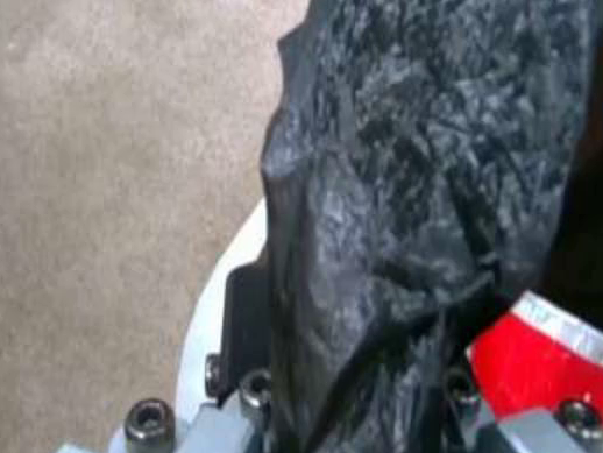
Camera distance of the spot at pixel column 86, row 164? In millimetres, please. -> I'd estimate 675 millimetres.
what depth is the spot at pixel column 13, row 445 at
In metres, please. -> It's roughly 0.48 metres from the lens.
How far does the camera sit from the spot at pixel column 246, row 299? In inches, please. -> Looks like 5 inches.
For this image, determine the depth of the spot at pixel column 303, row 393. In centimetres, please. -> About 8 centimetres from the camera.
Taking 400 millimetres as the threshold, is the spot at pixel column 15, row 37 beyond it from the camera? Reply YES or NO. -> YES
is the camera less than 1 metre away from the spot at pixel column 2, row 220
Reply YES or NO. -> YES
